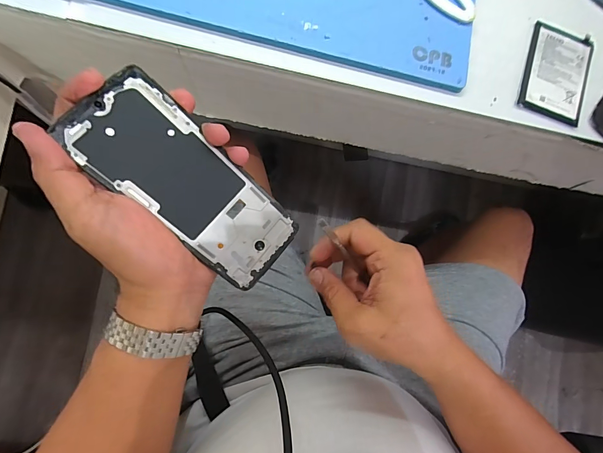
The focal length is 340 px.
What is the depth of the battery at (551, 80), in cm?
33.3
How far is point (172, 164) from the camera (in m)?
0.245
